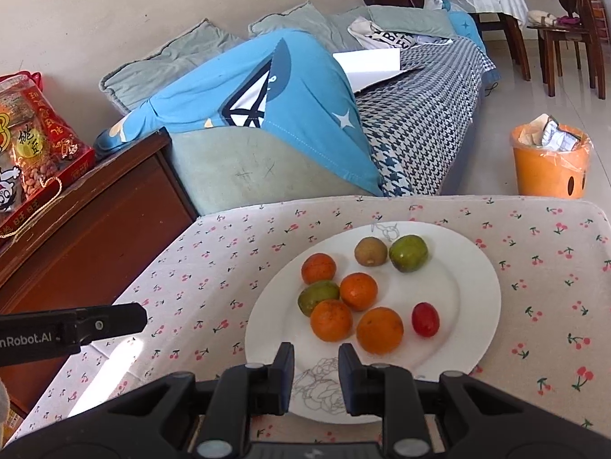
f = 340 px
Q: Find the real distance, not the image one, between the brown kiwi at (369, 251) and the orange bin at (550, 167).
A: around 52.3cm
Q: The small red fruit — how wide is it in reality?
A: around 2.0cm
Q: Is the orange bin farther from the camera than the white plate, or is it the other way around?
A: the orange bin
